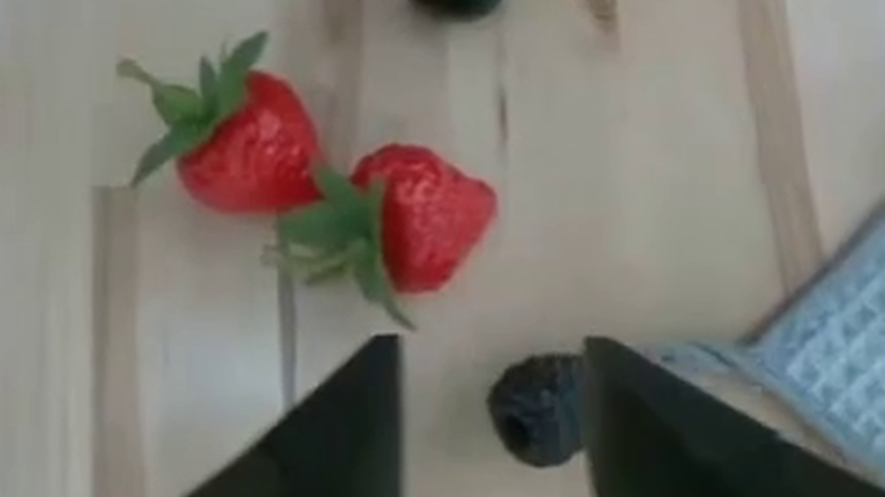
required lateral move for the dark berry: Right.
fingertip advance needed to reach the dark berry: 5.6 centimeters.
